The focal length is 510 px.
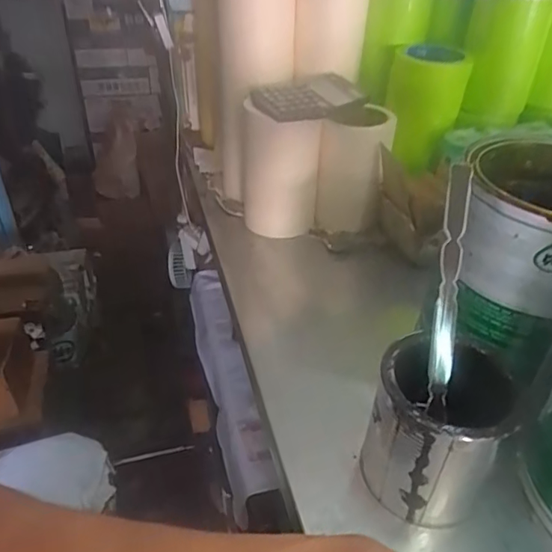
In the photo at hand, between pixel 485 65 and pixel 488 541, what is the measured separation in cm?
54.3

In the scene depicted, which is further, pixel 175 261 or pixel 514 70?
pixel 175 261

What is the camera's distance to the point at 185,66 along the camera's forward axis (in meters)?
0.90

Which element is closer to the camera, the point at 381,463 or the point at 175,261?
the point at 381,463

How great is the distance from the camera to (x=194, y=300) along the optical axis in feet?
3.57

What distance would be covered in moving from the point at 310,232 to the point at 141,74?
63.84 inches

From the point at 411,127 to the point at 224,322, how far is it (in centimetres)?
53.6

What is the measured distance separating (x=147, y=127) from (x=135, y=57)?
365 mm

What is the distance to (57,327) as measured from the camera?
64.79 inches

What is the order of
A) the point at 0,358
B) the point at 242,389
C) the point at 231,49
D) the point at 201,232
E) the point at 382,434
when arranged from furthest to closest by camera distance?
the point at 0,358 > the point at 201,232 > the point at 242,389 > the point at 231,49 > the point at 382,434

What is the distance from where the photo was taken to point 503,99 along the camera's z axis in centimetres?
66.8

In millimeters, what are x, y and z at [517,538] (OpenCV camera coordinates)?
(191, 208, 403)

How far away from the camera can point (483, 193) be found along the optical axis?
1.288 feet

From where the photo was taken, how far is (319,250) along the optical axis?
67.2cm

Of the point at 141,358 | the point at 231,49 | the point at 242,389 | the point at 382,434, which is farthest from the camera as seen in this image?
the point at 141,358

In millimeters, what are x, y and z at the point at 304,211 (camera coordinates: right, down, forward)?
(39, -87, 685)

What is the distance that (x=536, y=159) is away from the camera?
1.462ft

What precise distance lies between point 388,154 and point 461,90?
0.370 ft

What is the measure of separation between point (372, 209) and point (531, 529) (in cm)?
42.7

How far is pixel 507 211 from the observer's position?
37.9 cm

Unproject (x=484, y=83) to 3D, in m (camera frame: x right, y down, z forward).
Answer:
(0.267, -0.247, 0.656)

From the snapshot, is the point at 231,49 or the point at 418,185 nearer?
the point at 418,185

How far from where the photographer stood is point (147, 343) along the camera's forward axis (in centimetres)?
177.4
